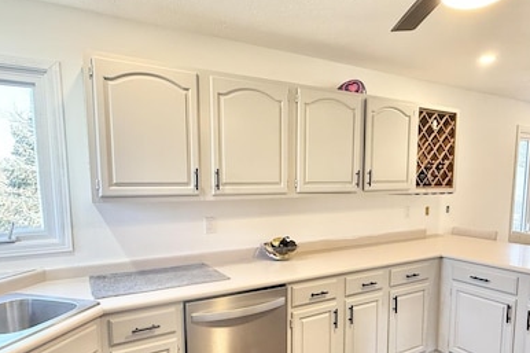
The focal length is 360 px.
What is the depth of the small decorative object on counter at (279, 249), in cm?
257.0
